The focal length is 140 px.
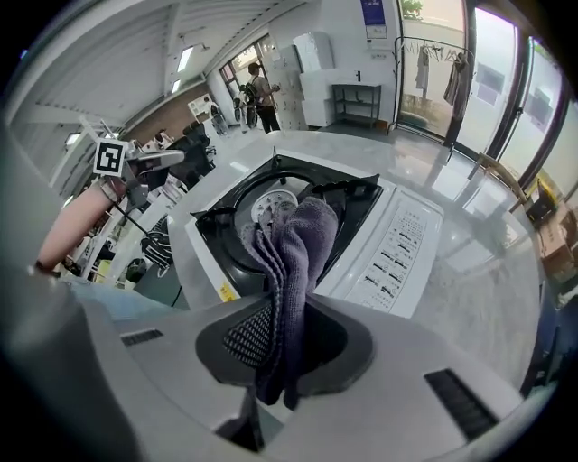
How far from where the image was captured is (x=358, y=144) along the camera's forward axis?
36.8 cm

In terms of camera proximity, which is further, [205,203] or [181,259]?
[205,203]

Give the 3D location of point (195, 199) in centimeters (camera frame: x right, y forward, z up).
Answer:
(-31.9, 40.5, 9.2)

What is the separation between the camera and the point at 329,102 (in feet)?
5.757

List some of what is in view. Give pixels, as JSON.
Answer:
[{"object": "folded grey cloth", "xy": [297, 243]}]

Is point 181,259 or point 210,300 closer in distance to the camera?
point 210,300

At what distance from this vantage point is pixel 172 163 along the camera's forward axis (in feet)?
0.749

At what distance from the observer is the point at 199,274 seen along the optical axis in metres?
0.241

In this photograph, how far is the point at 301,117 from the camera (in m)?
2.314

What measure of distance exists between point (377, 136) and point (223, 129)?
17.918ft

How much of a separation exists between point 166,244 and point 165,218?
570 millimetres

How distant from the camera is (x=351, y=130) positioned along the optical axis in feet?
6.051

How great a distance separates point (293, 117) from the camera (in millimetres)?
2443

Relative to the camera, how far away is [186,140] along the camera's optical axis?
1.109 m

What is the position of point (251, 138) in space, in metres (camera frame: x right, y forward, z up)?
(-1.051, 3.294, 2.430)

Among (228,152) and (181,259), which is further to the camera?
(228,152)

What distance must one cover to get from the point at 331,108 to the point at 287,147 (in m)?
2.374

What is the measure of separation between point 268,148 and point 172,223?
436mm
